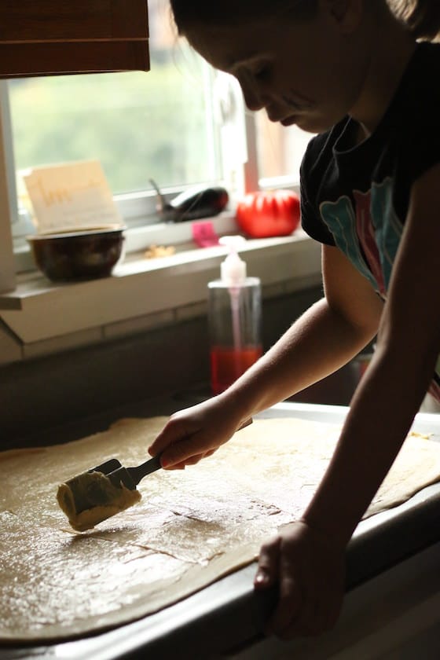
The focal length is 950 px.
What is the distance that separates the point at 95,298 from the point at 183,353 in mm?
261

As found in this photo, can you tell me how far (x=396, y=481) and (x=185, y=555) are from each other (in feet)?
0.97

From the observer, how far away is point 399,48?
0.92 metres

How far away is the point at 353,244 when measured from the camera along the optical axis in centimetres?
102

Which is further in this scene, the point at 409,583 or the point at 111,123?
the point at 111,123

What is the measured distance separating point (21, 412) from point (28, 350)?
10 centimetres

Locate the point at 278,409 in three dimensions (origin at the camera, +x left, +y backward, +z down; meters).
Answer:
(-0.09, -1.50, 0.13)

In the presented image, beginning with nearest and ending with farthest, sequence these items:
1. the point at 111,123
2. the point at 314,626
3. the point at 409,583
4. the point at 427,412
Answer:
the point at 314,626, the point at 409,583, the point at 427,412, the point at 111,123

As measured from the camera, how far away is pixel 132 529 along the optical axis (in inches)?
40.8

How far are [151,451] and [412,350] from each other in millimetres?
404

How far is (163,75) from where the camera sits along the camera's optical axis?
196 cm

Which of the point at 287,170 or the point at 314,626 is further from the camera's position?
the point at 287,170

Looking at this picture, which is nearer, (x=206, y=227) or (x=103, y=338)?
(x=103, y=338)

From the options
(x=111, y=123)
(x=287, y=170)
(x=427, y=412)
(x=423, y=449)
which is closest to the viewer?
(x=423, y=449)

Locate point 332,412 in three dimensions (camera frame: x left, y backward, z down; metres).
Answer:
(-0.17, -1.44, 0.13)

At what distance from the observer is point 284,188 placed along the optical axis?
86.0 inches

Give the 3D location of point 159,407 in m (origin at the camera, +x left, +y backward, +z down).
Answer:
(0.10, -1.60, 0.13)

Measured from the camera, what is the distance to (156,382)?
1.70 metres

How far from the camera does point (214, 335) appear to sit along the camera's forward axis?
1705 millimetres

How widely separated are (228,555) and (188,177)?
1254 millimetres

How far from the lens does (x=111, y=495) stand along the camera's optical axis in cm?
106

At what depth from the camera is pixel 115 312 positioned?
5.21ft

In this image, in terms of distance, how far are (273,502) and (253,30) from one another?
52 centimetres
